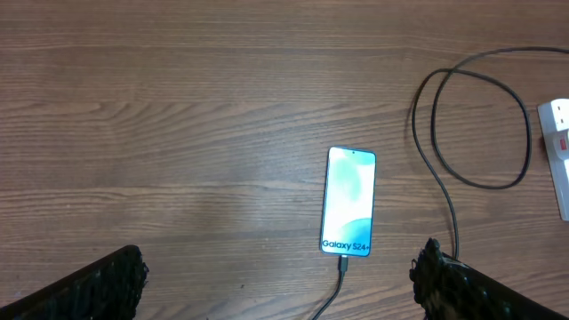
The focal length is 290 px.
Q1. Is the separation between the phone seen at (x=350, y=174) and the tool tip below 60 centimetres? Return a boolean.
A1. True

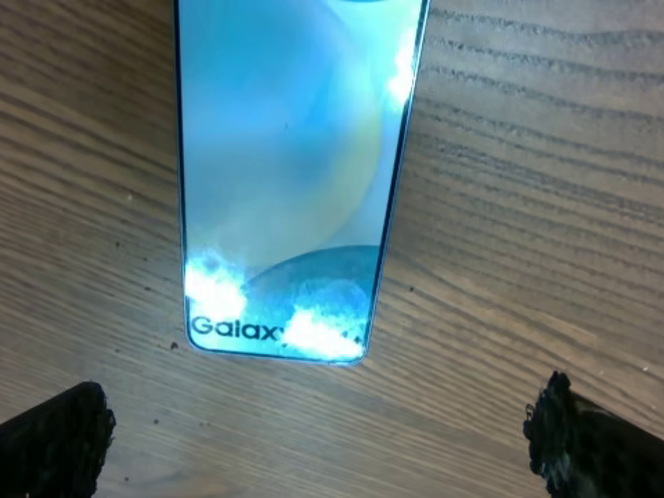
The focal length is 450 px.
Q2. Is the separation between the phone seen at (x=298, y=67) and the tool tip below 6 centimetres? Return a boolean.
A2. False

